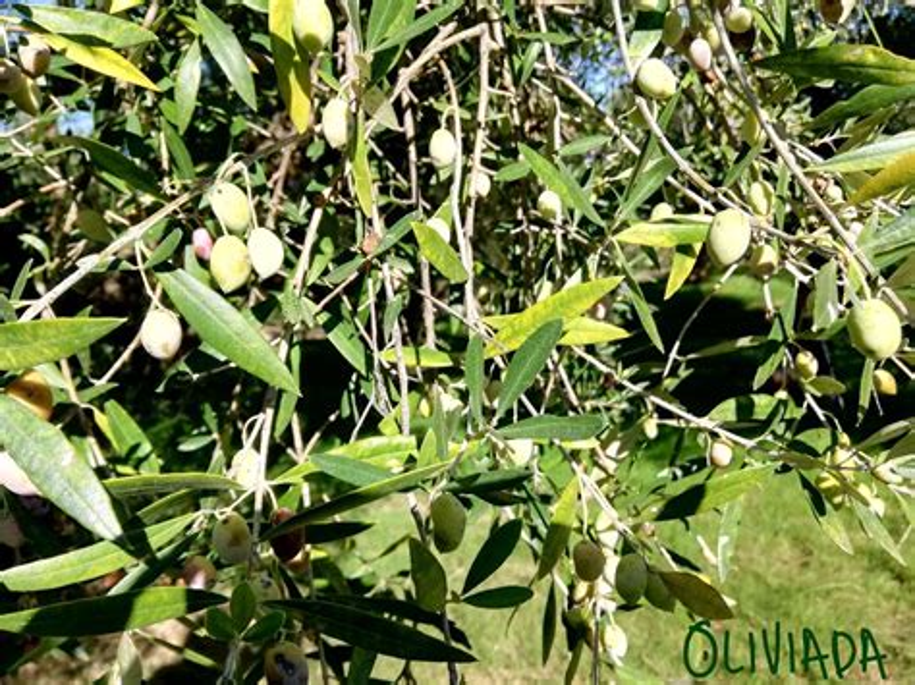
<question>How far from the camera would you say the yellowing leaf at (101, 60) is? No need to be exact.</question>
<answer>509 millimeters</answer>
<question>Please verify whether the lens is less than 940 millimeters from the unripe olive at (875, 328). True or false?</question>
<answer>true</answer>
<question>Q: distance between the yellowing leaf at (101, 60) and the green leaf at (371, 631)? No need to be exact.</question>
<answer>226 millimeters</answer>
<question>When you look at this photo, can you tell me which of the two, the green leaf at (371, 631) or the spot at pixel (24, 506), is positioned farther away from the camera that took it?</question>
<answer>the spot at pixel (24, 506)</answer>
